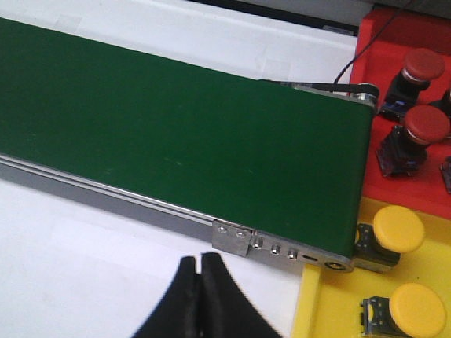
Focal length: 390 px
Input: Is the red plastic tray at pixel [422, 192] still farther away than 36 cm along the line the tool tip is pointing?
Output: Nope.
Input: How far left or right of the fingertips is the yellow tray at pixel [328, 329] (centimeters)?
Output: Probably 10.9 cm to the right.
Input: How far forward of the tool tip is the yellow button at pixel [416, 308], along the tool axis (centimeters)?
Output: Still 12.6 cm.
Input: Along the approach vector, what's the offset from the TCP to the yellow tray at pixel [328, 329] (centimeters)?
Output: 17.4 cm or so.
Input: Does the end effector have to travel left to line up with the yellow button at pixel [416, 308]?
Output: Nope.
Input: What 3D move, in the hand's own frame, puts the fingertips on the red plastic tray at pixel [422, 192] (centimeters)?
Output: It's 22.2 cm to the right, 7.9 cm down and 26.8 cm forward.
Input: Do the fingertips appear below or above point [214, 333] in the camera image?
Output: The fingertips appear above point [214, 333] in the camera image.
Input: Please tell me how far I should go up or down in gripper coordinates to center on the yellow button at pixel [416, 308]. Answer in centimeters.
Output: The up/down offset of the yellow button at pixel [416, 308] from the tool axis, in the end effector's frame, is 10.8 cm down.
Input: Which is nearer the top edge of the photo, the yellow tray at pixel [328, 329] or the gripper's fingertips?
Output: The gripper's fingertips are nearer the top of the photo than the yellow tray at pixel [328, 329].
